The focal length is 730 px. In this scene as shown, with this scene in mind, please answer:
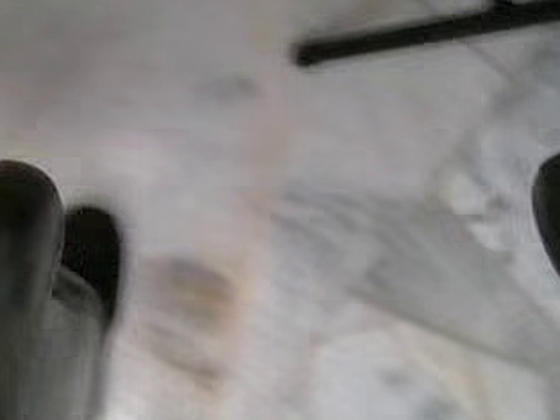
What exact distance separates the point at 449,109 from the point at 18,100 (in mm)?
395

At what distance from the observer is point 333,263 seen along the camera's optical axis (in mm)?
674

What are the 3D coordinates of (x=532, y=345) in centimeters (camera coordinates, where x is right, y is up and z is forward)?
(23.4, -12.6, 72.3)

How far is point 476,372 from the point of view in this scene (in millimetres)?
711

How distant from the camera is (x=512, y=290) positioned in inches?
28.19

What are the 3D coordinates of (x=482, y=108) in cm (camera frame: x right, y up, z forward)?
(18.9, 9.7, 70.3)

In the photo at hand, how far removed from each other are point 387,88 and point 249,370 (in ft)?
0.938

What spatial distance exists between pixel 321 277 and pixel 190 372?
144mm

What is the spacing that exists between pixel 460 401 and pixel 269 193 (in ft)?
0.865

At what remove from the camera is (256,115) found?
651 millimetres

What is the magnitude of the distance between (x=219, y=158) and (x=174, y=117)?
0.178 feet

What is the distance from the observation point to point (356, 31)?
2.197 feet

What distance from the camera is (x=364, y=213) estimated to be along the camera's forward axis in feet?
2.227

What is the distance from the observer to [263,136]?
0.654 m

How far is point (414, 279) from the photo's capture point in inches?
27.28

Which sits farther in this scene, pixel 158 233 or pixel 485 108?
pixel 485 108

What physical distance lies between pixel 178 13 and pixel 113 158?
0.142 metres

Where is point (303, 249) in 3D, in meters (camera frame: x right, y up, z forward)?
(0.019, -0.035, 0.667)

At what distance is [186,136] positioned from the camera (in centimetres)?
63.8

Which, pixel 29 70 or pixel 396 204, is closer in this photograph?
pixel 29 70
